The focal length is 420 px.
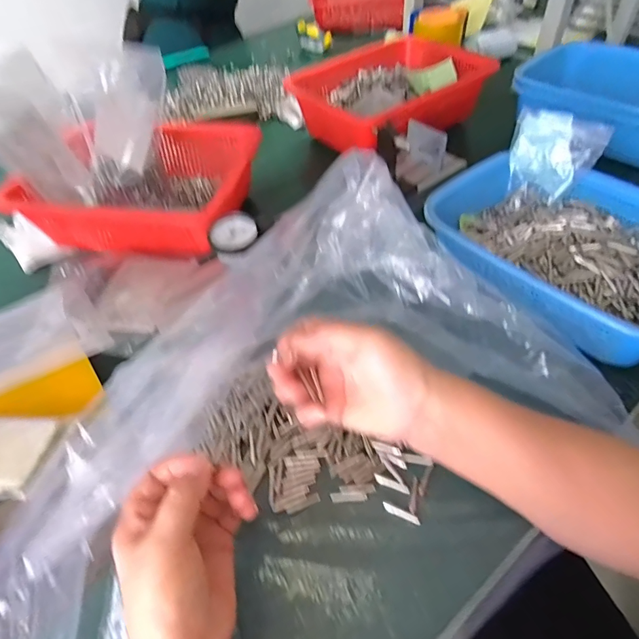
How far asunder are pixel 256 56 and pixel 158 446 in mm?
1051

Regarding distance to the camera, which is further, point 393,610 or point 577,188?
point 577,188

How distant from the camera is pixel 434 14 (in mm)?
857

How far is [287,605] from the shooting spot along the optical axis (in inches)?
11.96

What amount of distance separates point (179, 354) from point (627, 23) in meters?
1.17

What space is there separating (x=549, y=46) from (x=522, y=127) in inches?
15.40

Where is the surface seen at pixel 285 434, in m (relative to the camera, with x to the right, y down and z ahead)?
(-0.032, 0.106, 0.386)

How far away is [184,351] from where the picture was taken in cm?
40.8

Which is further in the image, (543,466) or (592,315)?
(592,315)

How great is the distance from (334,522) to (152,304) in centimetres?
30.5

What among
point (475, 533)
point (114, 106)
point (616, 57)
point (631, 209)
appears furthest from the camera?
point (616, 57)

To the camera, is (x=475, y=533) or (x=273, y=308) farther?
(x=273, y=308)

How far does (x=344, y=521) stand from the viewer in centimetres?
33.6

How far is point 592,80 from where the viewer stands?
71.4 centimetres

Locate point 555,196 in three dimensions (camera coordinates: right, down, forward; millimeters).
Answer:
(285, -148, 506)

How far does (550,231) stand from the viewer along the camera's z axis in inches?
18.45

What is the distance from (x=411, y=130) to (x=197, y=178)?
32.6 cm

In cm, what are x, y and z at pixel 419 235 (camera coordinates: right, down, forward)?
(9.0, -7.6, 37.7)

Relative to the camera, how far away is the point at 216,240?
1.435 ft

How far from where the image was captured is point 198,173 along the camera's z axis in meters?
0.65

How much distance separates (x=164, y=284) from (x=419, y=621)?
41.3cm

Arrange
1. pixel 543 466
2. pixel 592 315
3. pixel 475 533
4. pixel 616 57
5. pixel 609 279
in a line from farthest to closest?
1. pixel 616 57
2. pixel 609 279
3. pixel 592 315
4. pixel 475 533
5. pixel 543 466

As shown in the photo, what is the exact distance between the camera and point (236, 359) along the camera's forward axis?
42.3 cm
